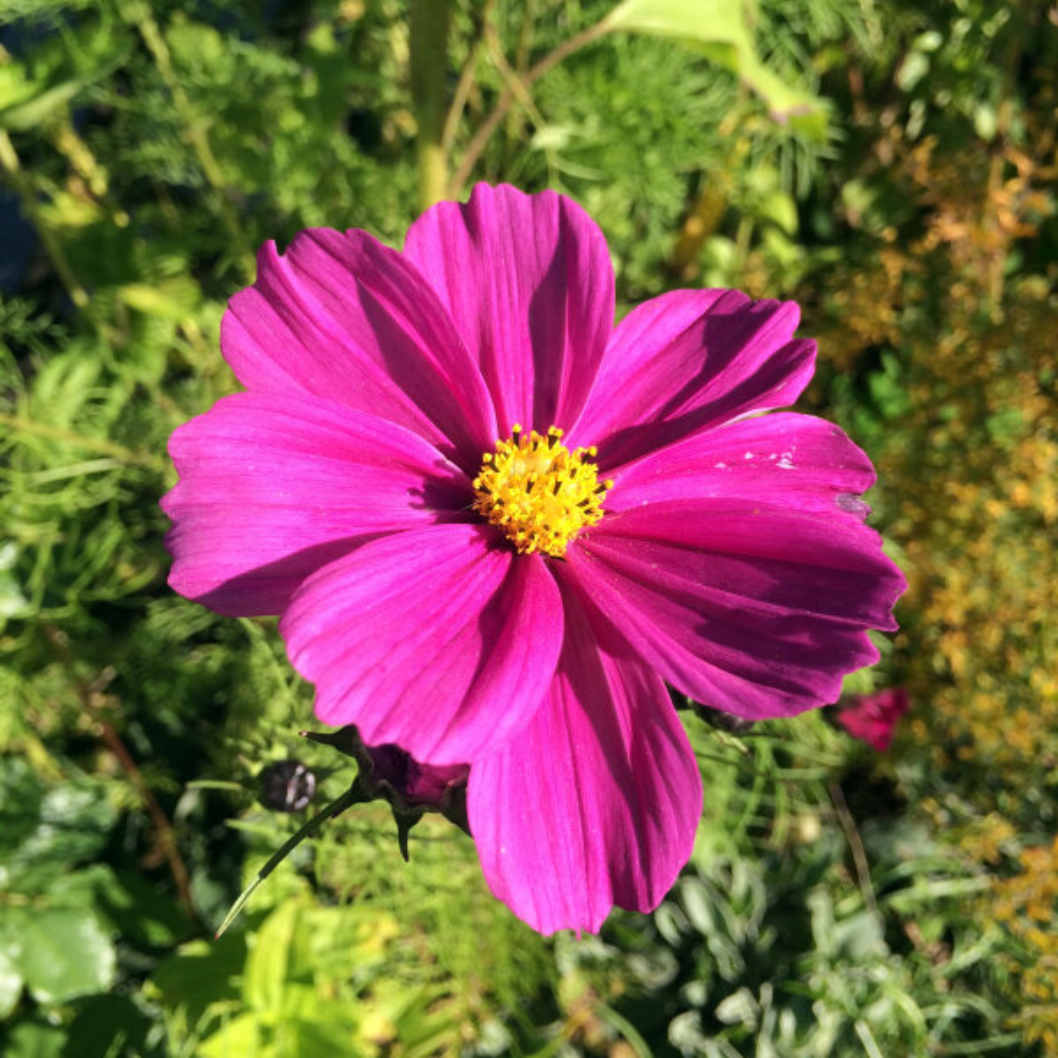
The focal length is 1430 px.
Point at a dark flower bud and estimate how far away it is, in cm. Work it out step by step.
Pixel: (402, 782)
Edges: (302, 732), (466, 815)
Apparent size = √((466 - 302)² + (815 - 732)²) = 184 px
Actual size ≈ 1.8 cm
Depth = focal length × actual size / apparent size = 1430 × 1.8 / 184 = 14.0 cm
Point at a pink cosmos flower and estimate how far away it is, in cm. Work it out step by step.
Pixel: (529, 524)
Edges: (260, 281), (789, 715)
Apparent size = √((789 - 260)² + (715 - 281)²) = 684 px
Actual size ≈ 7.3 cm
Depth = focal length × actual size / apparent size = 1430 × 7.3 / 684 = 15.3 cm
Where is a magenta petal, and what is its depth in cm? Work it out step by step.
Pixel: (588, 794)
Edges: (552, 931), (619, 646)
Apparent size = √((619 - 552)² + (931 - 646)²) = 293 px
Actual size ≈ 2.9 cm
Depth = focal length × actual size / apparent size = 1430 × 2.9 / 293 = 14.2 cm
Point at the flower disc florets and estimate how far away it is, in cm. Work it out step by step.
Pixel: (540, 491)
Edges: (482, 464), (600, 517)
Apparent size = √((600 - 482)² + (517 - 464)²) = 129 px
Actual size ≈ 1.5 cm
Depth = focal length × actual size / apparent size = 1430 × 1.5 / 129 = 16.6 cm
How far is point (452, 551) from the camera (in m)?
0.152
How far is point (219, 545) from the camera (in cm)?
14.0
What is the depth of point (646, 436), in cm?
16.8
